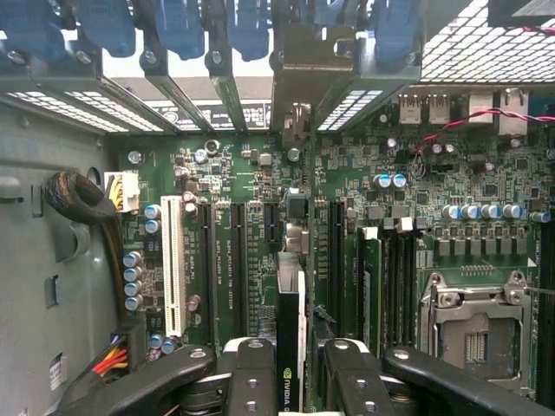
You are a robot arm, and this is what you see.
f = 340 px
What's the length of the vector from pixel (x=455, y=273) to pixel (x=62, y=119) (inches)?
9.6 inches.

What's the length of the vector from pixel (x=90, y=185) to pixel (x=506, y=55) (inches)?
8.0 inches.

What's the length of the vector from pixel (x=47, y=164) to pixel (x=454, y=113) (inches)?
8.8 inches.

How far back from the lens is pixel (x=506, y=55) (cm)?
14.2 centimeters.

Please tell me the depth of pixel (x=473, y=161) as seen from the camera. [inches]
8.7 inches.

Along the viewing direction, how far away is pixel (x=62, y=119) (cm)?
15.7 centimeters.

